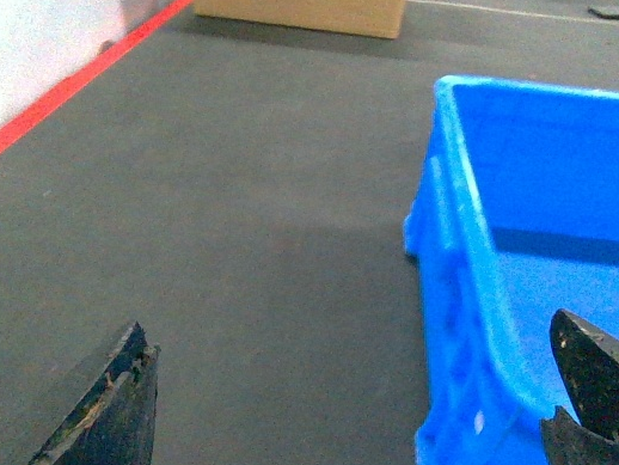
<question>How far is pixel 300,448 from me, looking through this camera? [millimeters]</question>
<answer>344mm</answer>
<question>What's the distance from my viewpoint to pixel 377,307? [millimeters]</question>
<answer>447mm</answer>
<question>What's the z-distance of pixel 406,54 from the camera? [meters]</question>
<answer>0.991m</answer>
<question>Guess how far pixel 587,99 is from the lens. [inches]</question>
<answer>16.4in</answer>
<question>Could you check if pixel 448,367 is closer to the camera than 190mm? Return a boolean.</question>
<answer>false</answer>
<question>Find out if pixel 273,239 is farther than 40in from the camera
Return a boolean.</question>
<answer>false</answer>
